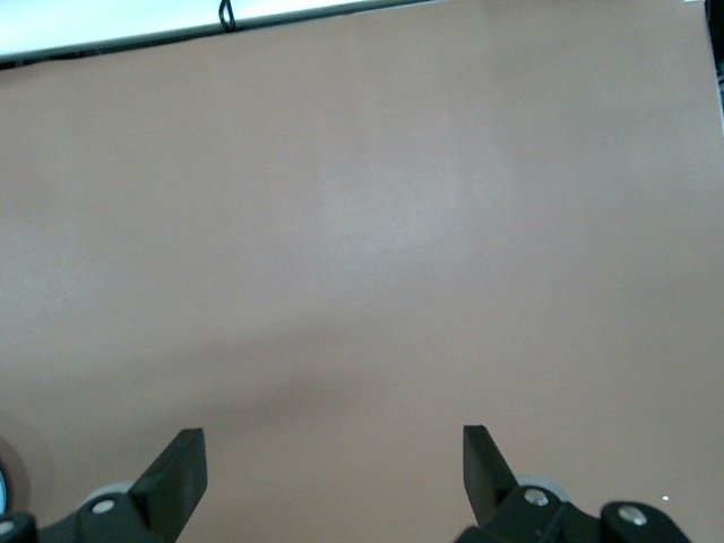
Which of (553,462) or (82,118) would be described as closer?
(82,118)

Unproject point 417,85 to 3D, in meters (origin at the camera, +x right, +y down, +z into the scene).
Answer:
(0.078, -0.273, 0.633)

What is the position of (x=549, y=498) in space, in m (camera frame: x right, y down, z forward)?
(0.044, 0.053, 0.102)

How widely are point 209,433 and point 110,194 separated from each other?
0.368 meters

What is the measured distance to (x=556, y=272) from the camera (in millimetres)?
651

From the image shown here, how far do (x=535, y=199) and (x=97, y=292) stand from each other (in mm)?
645

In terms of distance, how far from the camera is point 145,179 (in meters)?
0.612

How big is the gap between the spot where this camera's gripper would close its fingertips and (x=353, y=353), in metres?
0.475

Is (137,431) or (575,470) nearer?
(137,431)

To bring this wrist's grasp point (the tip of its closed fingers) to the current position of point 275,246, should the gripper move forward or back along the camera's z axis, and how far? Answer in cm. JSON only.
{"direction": "forward", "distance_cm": 46.2}

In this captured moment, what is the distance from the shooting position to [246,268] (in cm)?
62.4

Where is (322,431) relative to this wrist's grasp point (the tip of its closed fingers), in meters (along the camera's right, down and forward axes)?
(-0.049, 0.170, 0.471)

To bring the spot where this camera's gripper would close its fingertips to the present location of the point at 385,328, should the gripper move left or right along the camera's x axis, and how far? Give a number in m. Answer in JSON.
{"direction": "right", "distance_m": 0.041}

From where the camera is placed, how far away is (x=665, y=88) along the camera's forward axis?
655 mm

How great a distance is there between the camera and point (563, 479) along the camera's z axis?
0.658 meters

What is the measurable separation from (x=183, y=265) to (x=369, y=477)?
409mm

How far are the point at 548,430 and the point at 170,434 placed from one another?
1.822ft

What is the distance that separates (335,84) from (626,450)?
701 mm

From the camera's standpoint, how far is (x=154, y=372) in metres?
0.619

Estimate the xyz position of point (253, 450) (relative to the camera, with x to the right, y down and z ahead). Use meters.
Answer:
(-0.159, 0.256, 0.629)

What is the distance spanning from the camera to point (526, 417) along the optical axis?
653mm

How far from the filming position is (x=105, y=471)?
0.617 m

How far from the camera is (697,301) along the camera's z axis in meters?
0.666

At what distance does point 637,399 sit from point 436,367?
0.318 m
